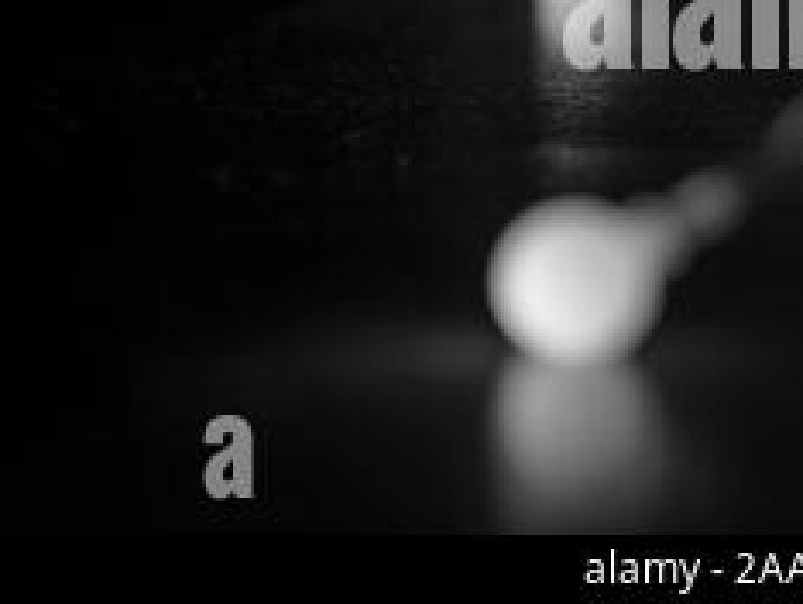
<question>Next: overall length of the string light at [602, 265].
Options: 16 mm | 29 mm</question>
<answer>29 mm</answer>
<question>Can I get the width of the string light at [602, 265]? I need it in millimetres.</question>
<answer>17 mm.</answer>
